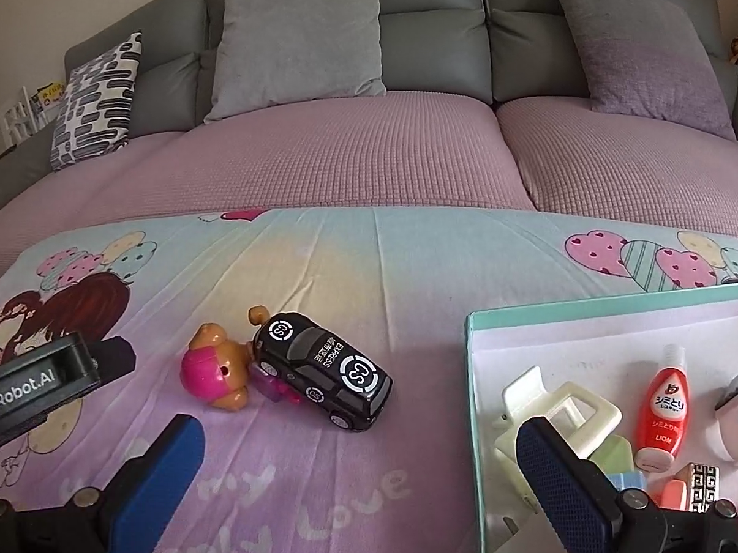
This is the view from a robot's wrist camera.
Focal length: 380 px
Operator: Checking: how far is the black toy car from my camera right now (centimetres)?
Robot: about 16.9 centimetres
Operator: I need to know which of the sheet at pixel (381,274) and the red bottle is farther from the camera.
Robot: the sheet
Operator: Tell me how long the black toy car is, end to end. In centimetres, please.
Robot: about 7.2 centimetres
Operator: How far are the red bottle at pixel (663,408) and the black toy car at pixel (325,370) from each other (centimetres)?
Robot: about 16.7 centimetres
